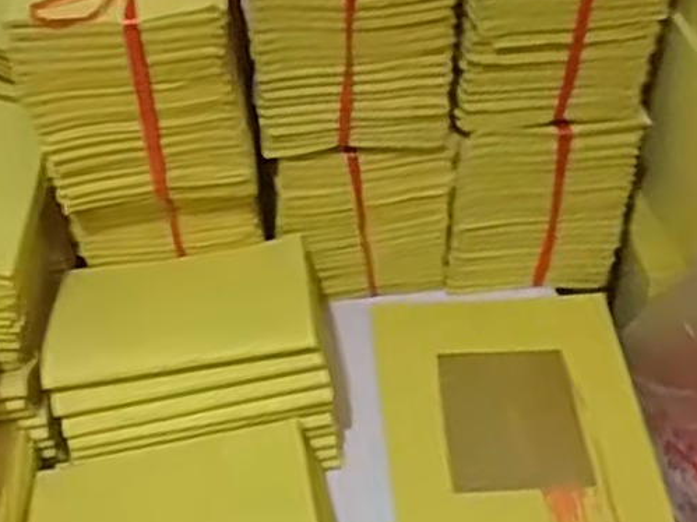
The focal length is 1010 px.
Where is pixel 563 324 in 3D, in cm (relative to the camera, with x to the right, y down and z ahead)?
(14.9, 4.4, 71.7)

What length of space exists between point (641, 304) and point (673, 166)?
0.331 ft

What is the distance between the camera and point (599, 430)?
2.140 ft

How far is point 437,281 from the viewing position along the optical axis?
0.733 meters

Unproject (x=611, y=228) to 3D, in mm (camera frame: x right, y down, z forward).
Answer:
(184, -23, 724)

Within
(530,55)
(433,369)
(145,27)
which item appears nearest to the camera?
(145,27)

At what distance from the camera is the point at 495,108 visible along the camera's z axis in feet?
2.115

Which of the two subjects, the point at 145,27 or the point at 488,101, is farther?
the point at 488,101

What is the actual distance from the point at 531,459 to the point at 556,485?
0.023 metres

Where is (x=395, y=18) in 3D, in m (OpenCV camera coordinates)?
(0.027, -0.140, 0.581)

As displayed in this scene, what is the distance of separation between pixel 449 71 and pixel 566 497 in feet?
0.866

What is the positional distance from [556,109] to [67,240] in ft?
1.083

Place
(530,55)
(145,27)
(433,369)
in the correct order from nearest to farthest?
(145,27), (530,55), (433,369)

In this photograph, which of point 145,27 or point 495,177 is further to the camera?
point 495,177

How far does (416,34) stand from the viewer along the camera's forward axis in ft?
1.928

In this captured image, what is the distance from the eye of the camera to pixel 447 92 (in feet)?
2.057

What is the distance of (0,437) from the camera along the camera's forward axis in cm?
59.0

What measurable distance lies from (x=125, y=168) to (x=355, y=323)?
0.680 ft

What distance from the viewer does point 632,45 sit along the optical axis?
623 mm

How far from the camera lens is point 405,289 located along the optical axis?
744 millimetres

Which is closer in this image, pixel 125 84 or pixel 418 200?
pixel 125 84

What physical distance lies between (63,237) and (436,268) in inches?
10.26

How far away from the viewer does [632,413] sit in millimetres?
657
